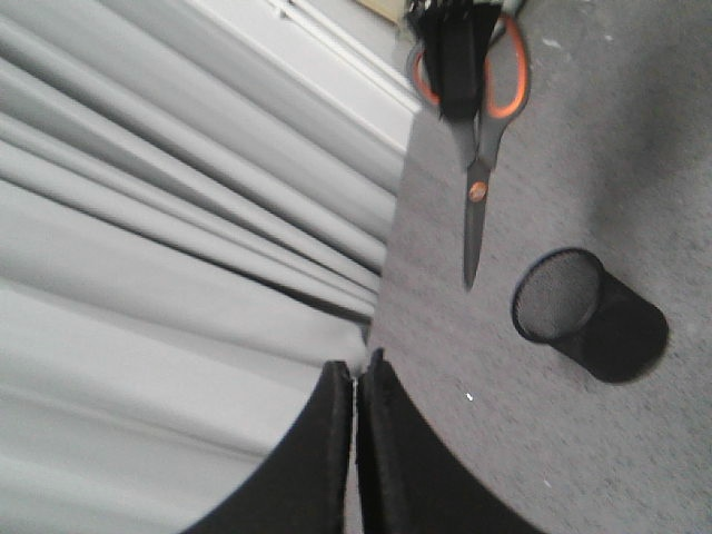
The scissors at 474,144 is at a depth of 35.3 cm.
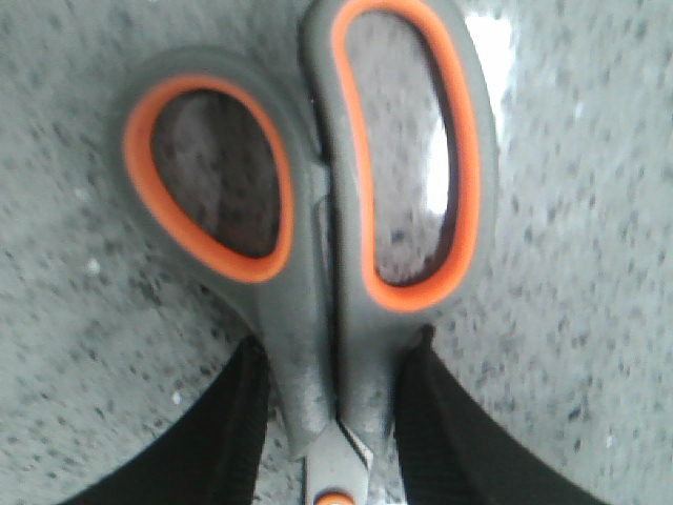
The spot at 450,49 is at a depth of 10.3 cm.
